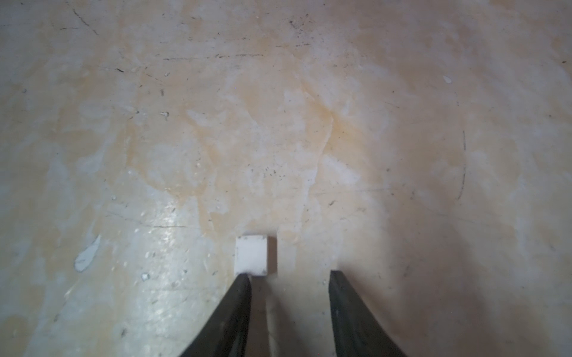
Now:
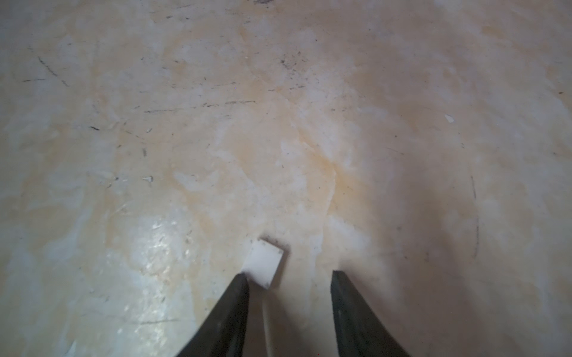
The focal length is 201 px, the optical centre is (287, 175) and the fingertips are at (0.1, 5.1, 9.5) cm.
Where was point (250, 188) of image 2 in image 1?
[254, 127]
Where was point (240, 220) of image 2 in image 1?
[243, 152]
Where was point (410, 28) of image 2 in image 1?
out of view
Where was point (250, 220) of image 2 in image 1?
[252, 153]
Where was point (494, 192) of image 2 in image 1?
[484, 146]
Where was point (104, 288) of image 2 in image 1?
[124, 197]
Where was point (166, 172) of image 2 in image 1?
[181, 110]
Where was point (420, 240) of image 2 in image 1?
[407, 181]
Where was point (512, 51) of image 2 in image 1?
[519, 22]
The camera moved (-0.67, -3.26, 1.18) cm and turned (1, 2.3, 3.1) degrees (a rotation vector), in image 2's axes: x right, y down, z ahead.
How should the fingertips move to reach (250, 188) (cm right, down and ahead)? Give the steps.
In image 1: (254, 127)
Lens distortion: small, but non-square pixels can throw off triangulation
Depth ≈ 11.8 cm
Right of the camera = (x - centre x) · depth / focal length = (250 - 287) · 11.8 / 201 = -2.2 cm
Down from the camera = (y - centre y) · depth / focal length = (188 - 175) · 11.8 / 201 = 0.8 cm
Offset = (right, down, depth) - fingertips = (-2.2, 0.8, 11.8) - (0.1, 5.1, 9.5) = (-2.3, -4.3, 2.3) cm
Between the fingers? no
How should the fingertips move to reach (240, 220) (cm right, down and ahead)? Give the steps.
In image 1: (243, 152)
Lens distortion: small, but non-square pixels can throw off triangulation
Depth ≈ 11.1 cm
Right of the camera ≈ -2.6 cm
Down from the camera ≈ 2.3 cm
Offset = (right, down, depth) - fingertips = (-2.6, 2.3, 11.1) - (0.1, 5.1, 9.5) = (-2.7, -2.8, 1.6) cm
Between the fingers? no
